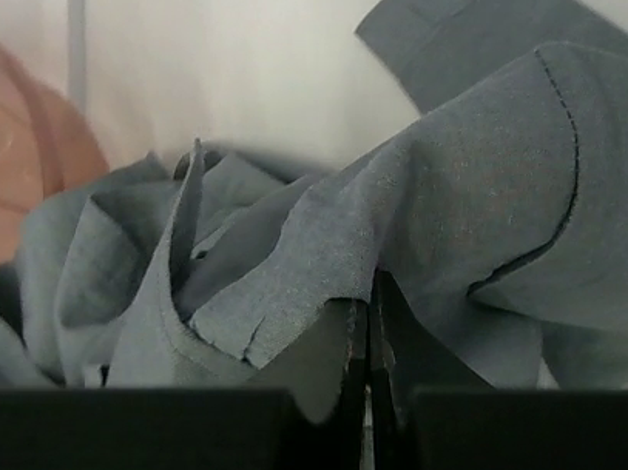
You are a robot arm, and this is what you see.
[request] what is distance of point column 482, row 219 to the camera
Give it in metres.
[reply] 0.159 m from the camera.
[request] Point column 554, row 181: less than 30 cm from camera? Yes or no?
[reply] yes
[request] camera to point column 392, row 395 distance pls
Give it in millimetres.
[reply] Point column 392, row 395 sits about 77 mm away.
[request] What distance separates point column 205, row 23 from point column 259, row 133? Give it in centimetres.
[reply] Just about 11.1 cm.
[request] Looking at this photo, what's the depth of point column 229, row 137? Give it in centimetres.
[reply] It's 47.9 cm away.
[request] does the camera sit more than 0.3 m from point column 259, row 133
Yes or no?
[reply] yes
